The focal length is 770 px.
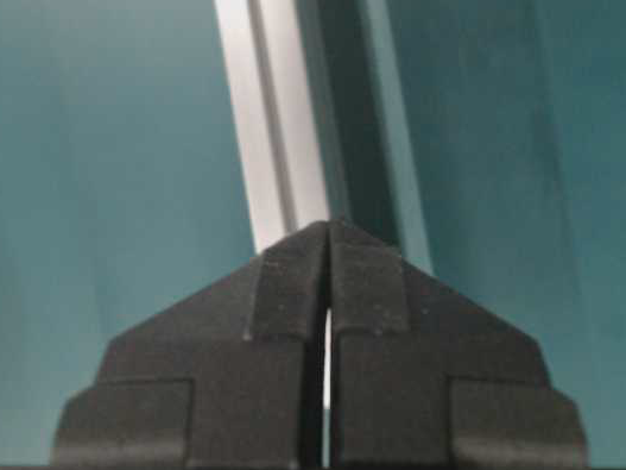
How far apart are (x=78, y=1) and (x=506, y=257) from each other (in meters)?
0.216

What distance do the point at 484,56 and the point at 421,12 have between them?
0.104 ft

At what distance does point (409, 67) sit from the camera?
321 millimetres

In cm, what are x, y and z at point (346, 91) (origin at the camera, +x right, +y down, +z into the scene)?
(1.4, -6.0, 32.4)

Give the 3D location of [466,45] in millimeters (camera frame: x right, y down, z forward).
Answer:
(63, -77, 317)

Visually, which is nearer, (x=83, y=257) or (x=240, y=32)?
(x=240, y=32)

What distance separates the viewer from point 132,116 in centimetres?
33.9

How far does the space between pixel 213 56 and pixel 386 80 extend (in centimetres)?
7.6

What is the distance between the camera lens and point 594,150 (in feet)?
1.017

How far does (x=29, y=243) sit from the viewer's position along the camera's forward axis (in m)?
0.348

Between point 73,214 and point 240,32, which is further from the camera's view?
point 73,214

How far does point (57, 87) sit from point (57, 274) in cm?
8.4

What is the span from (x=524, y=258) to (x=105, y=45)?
0.665 ft

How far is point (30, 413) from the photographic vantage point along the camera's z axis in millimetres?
352

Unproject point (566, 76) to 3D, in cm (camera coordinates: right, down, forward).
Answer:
(10.2, -6.3, 31.1)

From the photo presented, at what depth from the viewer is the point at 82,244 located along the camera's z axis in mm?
345

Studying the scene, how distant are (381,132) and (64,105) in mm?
142

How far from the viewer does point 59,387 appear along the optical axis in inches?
13.73

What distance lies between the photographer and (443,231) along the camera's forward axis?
0.321m

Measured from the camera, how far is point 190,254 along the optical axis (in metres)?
0.337
